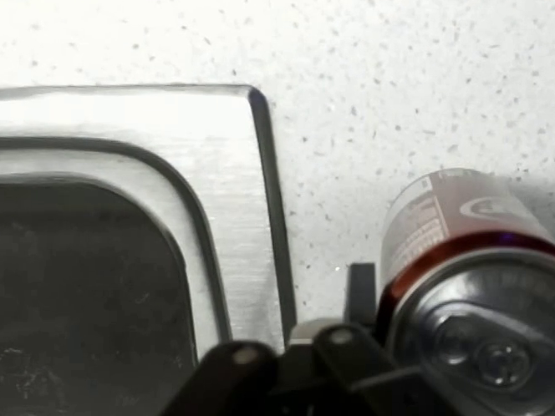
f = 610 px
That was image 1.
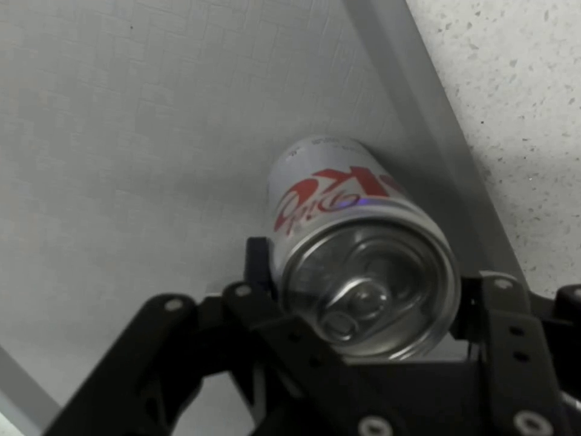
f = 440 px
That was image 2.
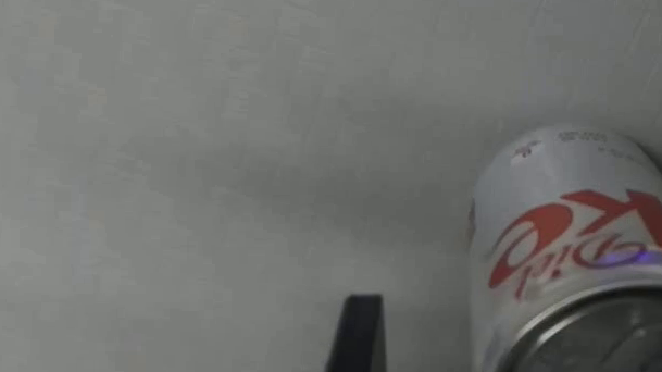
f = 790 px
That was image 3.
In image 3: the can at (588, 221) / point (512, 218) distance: 2 cm.
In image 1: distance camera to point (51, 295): 46 cm.
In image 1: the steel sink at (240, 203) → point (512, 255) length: 16 cm.
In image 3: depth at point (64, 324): 27 cm.
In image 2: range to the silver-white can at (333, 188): 15 cm.
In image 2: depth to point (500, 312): 10 cm.
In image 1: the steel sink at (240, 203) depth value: 27 cm.
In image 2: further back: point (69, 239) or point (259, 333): Point (69, 239).
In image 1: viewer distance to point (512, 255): 13 cm.
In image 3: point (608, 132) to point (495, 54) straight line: 4 cm.
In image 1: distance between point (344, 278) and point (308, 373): 16 cm.
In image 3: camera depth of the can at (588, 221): 15 cm.
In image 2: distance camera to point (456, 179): 21 cm.
